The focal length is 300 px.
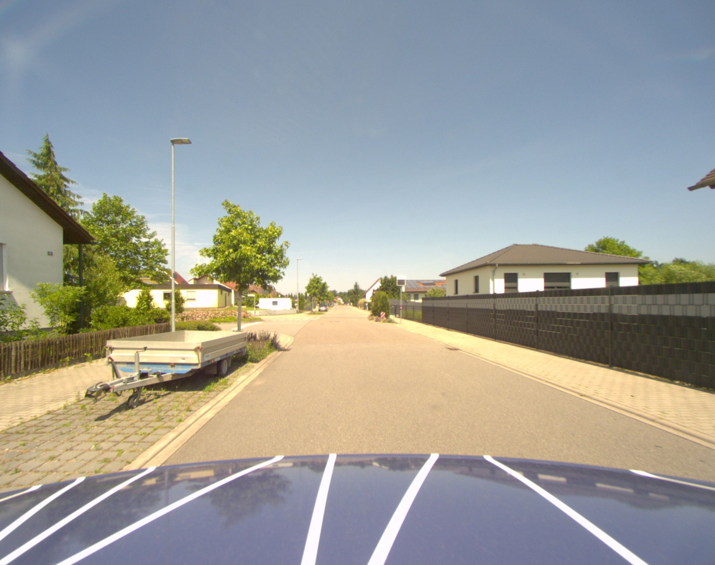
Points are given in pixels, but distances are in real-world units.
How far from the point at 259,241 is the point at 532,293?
21523mm

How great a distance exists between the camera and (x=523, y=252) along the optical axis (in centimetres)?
2685

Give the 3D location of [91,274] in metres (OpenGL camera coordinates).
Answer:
(-11.94, 0.37, -12.60)

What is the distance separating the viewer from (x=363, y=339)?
1369 centimetres

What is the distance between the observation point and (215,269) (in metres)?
8.29

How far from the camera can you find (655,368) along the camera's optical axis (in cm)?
630

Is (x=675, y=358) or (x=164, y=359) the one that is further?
(x=675, y=358)

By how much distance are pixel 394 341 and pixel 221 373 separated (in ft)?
28.6

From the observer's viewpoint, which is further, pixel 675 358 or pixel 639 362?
pixel 639 362

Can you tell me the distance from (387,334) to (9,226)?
1488 cm

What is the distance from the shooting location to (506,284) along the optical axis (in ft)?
77.3

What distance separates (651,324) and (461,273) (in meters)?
21.1

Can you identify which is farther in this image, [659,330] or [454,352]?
[454,352]

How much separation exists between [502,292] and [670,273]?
954 inches

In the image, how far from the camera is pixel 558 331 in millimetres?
8919

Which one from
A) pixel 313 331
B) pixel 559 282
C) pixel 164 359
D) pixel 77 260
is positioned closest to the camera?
pixel 164 359

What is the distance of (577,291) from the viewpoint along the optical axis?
23.7 meters

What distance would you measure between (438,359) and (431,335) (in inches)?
266

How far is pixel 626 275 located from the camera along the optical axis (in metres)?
24.0

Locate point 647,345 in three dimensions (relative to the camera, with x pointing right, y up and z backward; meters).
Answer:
(5.78, -1.28, -6.49)

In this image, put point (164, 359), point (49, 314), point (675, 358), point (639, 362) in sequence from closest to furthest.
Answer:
1. point (164, 359)
2. point (675, 358)
3. point (639, 362)
4. point (49, 314)

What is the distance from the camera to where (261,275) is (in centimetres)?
848

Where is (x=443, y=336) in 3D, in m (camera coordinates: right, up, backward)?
(4.23, -2.76, -15.43)
